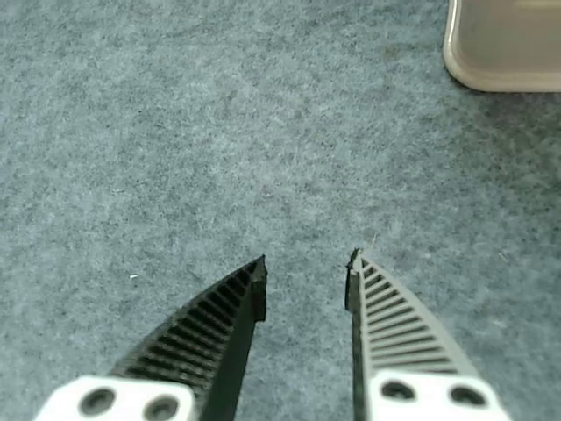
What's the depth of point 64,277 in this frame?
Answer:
approximately 18.4 centimetres
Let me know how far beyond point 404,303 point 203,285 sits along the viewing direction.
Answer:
approximately 6.4 centimetres
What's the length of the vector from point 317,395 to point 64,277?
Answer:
approximately 12.6 centimetres
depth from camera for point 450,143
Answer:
approximately 14.6 centimetres
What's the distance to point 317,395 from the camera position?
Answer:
approximately 14.0 centimetres
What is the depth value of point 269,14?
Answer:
approximately 18.2 centimetres
